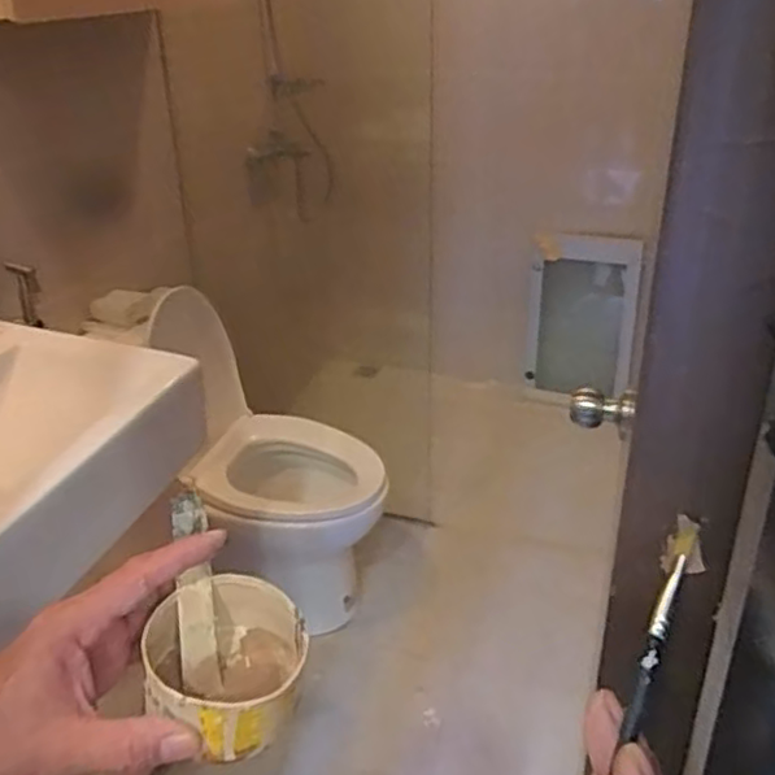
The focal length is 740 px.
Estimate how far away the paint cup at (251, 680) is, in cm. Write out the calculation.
Edge pixels: (224, 573), (225, 764)
Actual size ≈ 10.2 cm
Size in the image = √((225 − 224)² + (764 − 573)²) = 191 px
Distance = focal length × actual size / size in the image = 740 × 10.2 / 191 = 39.5 cm
